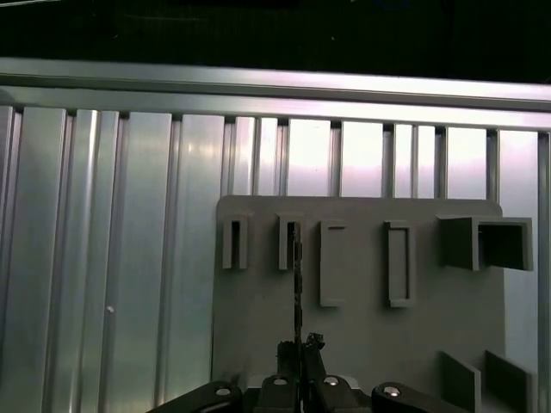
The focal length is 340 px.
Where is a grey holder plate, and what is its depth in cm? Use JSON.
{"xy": [402, 296], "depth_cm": 23.1}
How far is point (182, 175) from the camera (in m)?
0.25
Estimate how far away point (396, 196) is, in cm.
25.1
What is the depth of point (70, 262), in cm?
24.4
